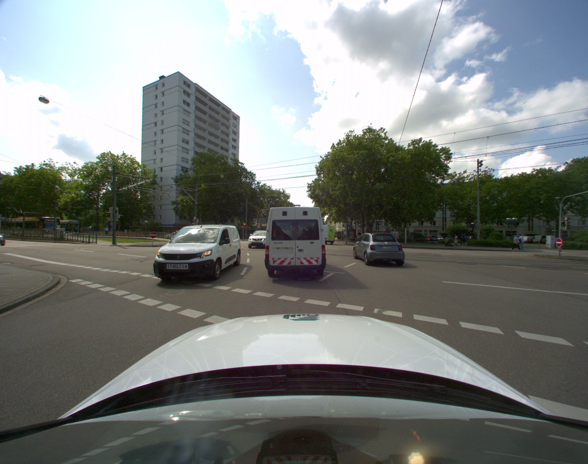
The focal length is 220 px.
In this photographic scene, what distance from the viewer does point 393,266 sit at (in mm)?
9550

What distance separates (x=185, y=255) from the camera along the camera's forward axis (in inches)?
262

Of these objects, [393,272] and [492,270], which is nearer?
[393,272]

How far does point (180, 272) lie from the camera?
6.82 m

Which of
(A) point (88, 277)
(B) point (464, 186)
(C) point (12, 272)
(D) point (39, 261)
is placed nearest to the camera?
(A) point (88, 277)

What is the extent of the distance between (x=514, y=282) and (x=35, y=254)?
2467cm

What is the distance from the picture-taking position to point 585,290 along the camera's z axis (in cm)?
574

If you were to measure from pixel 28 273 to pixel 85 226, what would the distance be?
91094 millimetres

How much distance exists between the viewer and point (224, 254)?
762 cm

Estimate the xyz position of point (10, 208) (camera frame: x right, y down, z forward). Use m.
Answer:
(-86.35, -6.56, 66.11)

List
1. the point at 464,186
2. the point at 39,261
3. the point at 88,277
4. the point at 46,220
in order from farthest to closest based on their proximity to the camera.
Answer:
1. the point at 464,186
2. the point at 46,220
3. the point at 39,261
4. the point at 88,277

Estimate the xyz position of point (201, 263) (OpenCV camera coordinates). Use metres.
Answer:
(-2.91, 0.98, 6.66)

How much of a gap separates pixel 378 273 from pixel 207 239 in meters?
6.82

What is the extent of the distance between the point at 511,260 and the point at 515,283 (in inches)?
292

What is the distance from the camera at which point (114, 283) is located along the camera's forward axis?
254 inches

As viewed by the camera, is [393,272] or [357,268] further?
[357,268]

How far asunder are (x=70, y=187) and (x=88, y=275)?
235ft

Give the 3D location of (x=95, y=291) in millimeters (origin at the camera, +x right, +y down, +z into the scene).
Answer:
(-5241, 1541, 5695)

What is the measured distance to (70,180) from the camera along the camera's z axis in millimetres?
62078

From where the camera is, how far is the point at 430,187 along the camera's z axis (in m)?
30.4

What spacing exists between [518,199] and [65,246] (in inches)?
2974

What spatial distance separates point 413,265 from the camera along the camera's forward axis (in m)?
9.79
